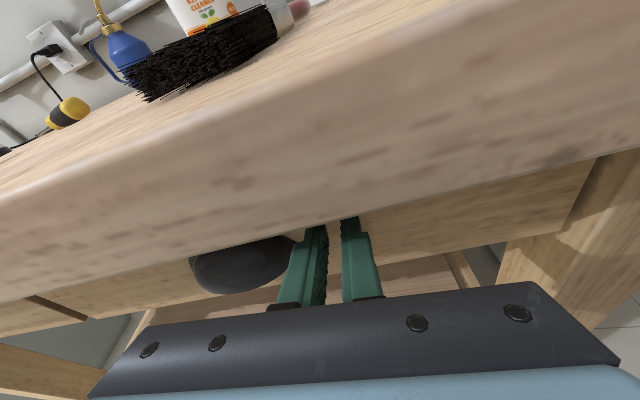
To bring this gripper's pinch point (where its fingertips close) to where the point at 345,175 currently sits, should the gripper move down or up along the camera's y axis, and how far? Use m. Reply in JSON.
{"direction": "up", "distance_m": 0.025}

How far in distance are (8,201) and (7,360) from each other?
81.6cm

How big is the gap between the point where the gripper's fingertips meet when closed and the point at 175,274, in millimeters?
160

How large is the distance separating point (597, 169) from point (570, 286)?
12.3 cm

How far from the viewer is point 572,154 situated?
0.204ft

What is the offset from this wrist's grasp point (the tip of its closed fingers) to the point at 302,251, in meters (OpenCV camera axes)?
(-0.018, 0.008, -0.038)

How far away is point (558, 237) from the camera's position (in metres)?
0.19

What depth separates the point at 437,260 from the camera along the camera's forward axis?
0.59 meters

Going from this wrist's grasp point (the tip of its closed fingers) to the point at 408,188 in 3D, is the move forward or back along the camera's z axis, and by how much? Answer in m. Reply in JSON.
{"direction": "back", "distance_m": 0.081}

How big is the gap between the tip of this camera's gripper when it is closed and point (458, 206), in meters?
0.08

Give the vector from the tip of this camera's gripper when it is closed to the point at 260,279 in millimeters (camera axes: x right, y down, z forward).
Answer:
(-53, 40, 15)

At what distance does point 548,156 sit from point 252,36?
4.63 inches

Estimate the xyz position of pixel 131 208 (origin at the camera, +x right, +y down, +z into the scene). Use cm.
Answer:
(-6.2, 0.3, 7.5)

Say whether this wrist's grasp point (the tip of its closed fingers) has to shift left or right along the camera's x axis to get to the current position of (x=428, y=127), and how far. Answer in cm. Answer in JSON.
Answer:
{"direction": "right", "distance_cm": 1.7}

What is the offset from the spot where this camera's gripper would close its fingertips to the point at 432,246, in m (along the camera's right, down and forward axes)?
(0.079, 0.019, 0.029)

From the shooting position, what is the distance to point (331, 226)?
0.17 meters

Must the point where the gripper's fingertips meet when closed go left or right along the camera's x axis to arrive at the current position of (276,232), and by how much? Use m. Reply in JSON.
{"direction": "left", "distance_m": 0.026}

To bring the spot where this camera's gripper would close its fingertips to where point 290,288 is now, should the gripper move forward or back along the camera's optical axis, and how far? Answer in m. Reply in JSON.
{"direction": "back", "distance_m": 0.061}

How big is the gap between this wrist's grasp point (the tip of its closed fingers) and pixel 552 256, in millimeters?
202

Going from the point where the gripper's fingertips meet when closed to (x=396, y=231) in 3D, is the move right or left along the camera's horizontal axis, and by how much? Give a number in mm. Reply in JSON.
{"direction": "right", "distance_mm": 47}
